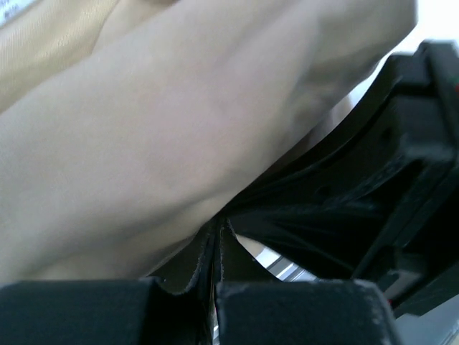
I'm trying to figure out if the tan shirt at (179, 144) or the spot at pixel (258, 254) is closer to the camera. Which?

tan shirt at (179, 144)

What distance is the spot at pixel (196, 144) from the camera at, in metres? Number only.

0.116

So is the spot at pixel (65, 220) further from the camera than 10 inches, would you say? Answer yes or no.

No.

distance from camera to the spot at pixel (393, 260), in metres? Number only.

0.098

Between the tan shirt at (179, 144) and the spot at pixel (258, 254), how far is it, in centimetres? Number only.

13.0

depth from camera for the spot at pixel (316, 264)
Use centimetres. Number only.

14.6

